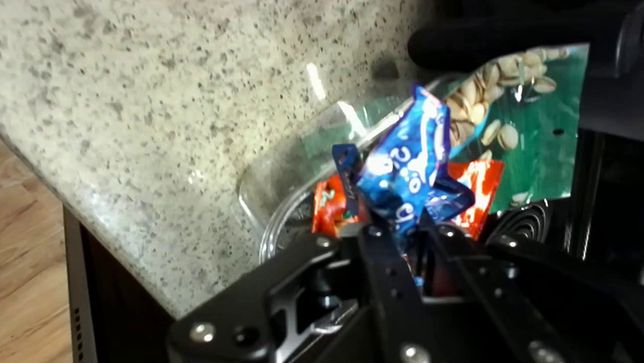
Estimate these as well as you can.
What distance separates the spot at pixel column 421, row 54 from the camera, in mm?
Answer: 271 millimetres
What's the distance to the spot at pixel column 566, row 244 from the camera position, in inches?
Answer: 20.0 inches
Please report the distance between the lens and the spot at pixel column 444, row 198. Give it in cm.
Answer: 16.7 centimetres
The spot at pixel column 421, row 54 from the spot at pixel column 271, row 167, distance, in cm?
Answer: 13.9 centimetres
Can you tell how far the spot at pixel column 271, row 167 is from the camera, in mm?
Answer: 283 millimetres
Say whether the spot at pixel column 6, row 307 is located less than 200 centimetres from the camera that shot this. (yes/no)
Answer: yes
